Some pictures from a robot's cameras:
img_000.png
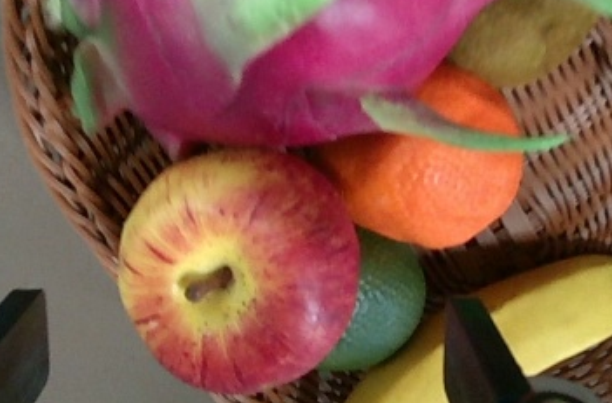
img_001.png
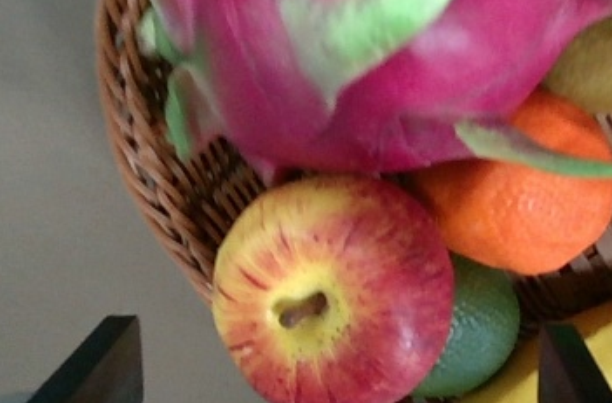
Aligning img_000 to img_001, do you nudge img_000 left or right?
Right.
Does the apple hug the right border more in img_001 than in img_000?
Yes.
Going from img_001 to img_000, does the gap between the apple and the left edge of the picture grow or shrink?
Shrink.
